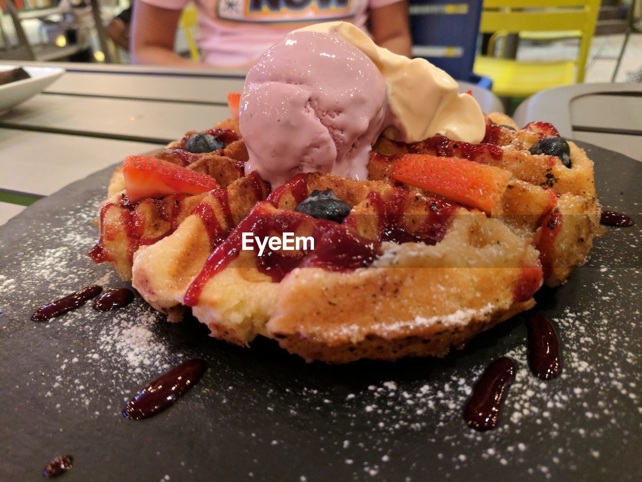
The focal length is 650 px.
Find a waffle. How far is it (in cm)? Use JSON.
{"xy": [362, 256], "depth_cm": 18.4}
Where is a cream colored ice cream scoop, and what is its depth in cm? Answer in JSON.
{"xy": [416, 92], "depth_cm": 22.8}
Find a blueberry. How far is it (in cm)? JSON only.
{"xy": [324, 206], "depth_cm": 20.5}
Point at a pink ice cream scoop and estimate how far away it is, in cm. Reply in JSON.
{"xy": [311, 108], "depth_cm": 21.4}
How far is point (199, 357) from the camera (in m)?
0.19
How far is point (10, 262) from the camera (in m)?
0.24
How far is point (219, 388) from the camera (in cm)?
18.3
